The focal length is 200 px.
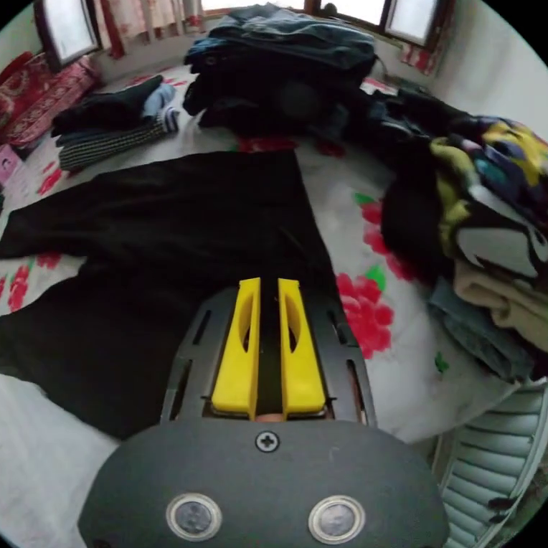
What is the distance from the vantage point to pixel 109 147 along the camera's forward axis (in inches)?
15.51

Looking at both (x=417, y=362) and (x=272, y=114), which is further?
(x=272, y=114)

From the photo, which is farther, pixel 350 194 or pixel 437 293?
pixel 350 194

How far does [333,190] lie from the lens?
399 millimetres

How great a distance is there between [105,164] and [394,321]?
0.81 meters

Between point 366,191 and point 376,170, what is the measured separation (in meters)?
0.11

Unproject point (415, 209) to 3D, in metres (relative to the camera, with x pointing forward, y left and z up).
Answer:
(0.328, -0.275, 0.127)

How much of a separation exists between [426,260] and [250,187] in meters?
0.35

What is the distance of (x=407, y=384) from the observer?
256 mm

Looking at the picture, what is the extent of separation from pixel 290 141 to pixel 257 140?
3.24 inches

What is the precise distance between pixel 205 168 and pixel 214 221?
0.481 feet

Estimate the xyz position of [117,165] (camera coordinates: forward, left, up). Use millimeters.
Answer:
(413, 432, 316)

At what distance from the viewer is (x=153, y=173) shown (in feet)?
1.17

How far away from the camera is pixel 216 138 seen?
0.45 meters

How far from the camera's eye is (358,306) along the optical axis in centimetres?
30.2

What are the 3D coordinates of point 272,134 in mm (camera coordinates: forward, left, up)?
(461, -2, 367)

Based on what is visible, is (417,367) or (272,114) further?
(272,114)

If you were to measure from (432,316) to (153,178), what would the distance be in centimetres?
61.3

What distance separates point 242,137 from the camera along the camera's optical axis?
458 millimetres

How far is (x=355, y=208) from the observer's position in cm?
38.4

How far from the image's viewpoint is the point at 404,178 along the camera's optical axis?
1.213ft
